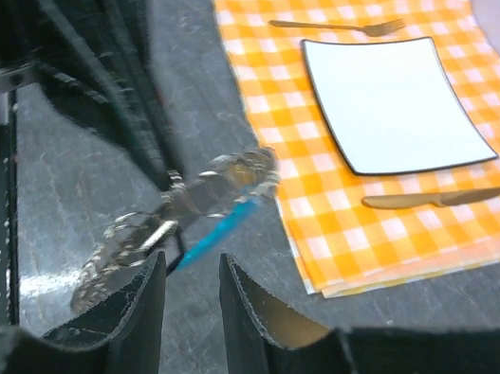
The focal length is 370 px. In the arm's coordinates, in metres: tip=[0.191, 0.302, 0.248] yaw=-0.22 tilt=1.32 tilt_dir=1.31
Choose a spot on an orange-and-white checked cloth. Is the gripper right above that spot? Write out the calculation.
Orange-and-white checked cloth: at (352, 248)
Going straight down, the gripper lands at: (161, 338)
Offset right in the picture: about 0.211 m
Offset up in the picture: about 0.097 m
Picture right, in the arm's axes = (cos(yaw), sin(yaw)) = (cos(-0.22), sin(-0.22)) = (0.976, -0.218)
Picture up, in the arm's axes = (-sin(yaw), cos(yaw)) = (0.218, 0.976)
Move = offset right * picture right + offset up * picture up = 0.211 * (0.976, -0.218) + 0.097 * (0.218, 0.976) = (0.227, 0.049) m
New position = tip + move = (0.191, 0.302) + (0.227, 0.049) = (0.418, 0.351) m
Length of the move = sqrt(0.227^2 + 0.049^2) = 0.232 m
Lined up (within 0.02 m)? 0.232 >= 0.02, so no
